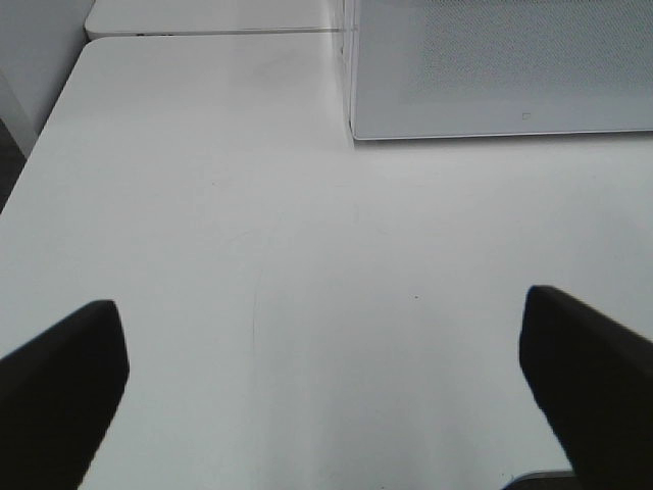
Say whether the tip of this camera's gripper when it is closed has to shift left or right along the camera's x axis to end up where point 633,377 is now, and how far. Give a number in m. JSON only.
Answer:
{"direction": "right", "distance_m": 0.051}

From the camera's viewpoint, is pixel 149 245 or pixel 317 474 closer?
pixel 317 474

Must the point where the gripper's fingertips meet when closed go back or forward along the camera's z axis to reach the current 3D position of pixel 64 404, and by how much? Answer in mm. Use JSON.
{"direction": "back", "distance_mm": 26}

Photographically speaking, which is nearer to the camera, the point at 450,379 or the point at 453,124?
the point at 450,379

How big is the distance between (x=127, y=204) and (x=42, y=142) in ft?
0.492

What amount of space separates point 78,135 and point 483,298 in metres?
0.460

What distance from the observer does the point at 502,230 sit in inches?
18.42

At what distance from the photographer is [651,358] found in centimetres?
8.7

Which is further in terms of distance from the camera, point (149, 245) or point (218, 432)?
point (149, 245)

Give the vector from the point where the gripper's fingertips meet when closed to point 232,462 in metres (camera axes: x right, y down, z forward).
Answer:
(-0.062, 0.129, 0.218)

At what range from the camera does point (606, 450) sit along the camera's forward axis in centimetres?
9.3

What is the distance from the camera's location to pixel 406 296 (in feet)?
1.386

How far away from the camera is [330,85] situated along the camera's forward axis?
0.623 metres

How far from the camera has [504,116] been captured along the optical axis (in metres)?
0.522

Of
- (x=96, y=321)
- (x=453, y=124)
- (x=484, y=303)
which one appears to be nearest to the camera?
(x=96, y=321)

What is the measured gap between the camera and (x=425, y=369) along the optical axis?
0.381 m

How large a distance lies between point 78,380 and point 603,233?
18.70 inches

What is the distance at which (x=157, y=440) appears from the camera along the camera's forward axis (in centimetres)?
34.9

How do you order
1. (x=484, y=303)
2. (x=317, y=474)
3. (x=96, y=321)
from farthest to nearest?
1. (x=484, y=303)
2. (x=317, y=474)
3. (x=96, y=321)

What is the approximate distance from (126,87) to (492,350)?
51.4cm

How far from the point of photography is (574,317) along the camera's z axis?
0.102m

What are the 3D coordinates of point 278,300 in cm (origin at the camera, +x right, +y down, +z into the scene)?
(-3.9, 6.5, 42.1)

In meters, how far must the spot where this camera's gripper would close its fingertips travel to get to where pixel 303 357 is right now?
0.277

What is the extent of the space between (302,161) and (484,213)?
19.1 cm

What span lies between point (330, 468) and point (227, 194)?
0.895ft

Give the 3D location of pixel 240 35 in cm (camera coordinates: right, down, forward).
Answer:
(-11.7, -26.0, 70.2)

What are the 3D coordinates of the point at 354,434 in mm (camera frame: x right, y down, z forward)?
(21, 146, 350)
